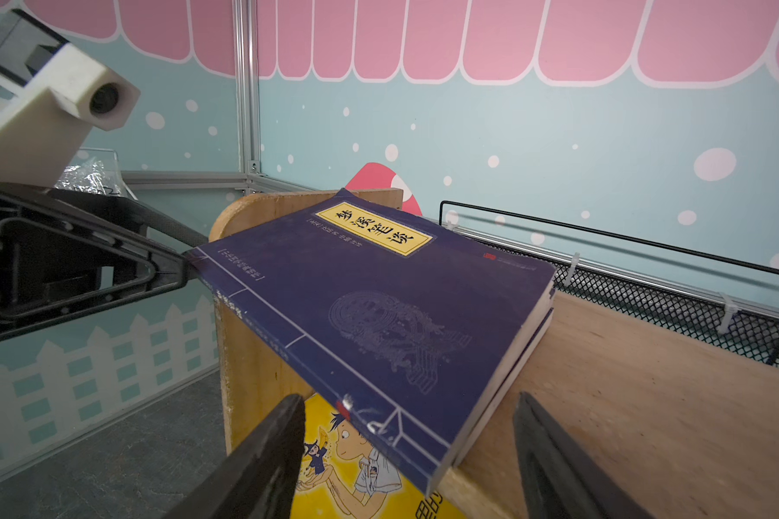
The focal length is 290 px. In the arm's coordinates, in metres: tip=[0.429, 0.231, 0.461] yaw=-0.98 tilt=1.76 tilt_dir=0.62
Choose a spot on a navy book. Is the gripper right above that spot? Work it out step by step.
Navy book: at (387, 315)
Spot straight below the gripper: (403, 424)
Offset right in the picture: about -0.010 m
Offset up in the picture: about 0.049 m
Picture right, in the arm's axes = (cos(yaw), sin(yaw)) = (cos(-0.98), sin(-0.98)) = (0.557, -0.830)
Picture up, in the arm's axes = (-sin(yaw), cos(yaw)) = (0.830, 0.557)
Move = offset right * picture right + offset up * picture up = -0.010 * (0.557, -0.830) + 0.049 * (0.830, 0.557) = (0.035, 0.036) m
New position = tip + move = (0.429, 0.231) + (0.035, 0.036) = (0.464, 0.267) m
Length of the move = sqrt(0.035^2 + 0.036^2) = 0.050 m
Lined up (within 0.02 m)? 0.050 >= 0.02, so no
